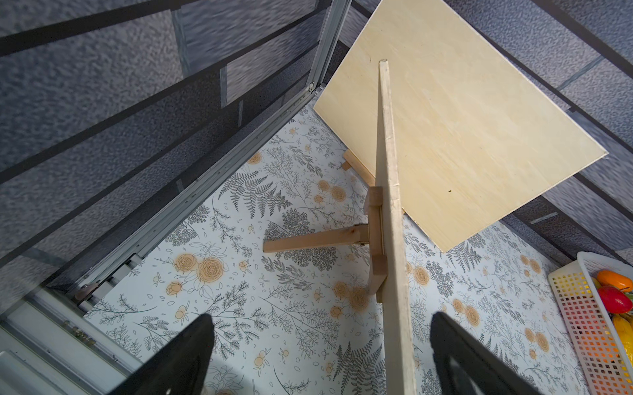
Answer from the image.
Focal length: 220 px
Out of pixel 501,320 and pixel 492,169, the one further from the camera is pixel 501,320.
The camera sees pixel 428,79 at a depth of 42.4 centimeters.
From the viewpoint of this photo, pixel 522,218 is 69.8 centimeters away.
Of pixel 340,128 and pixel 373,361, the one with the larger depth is pixel 340,128.
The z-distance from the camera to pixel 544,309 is 59.5 centimeters.
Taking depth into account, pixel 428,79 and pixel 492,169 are 19.9 centimeters apart.
